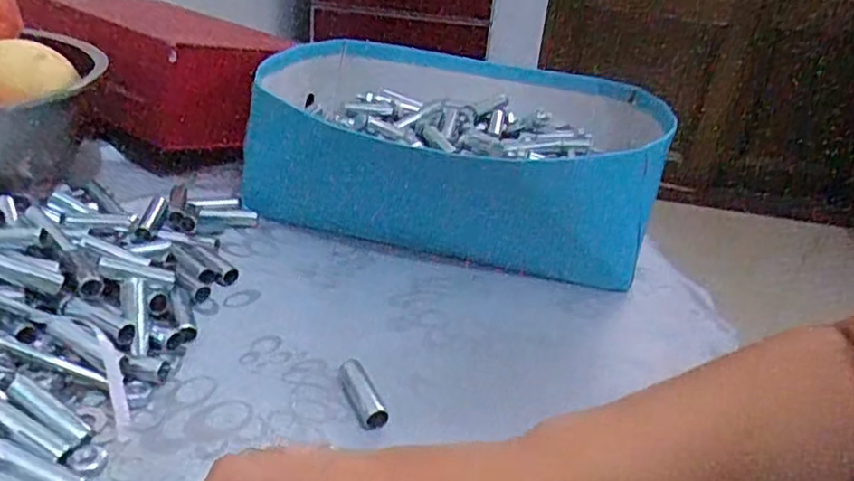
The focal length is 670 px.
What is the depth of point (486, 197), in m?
0.490
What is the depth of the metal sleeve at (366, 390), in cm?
32.2
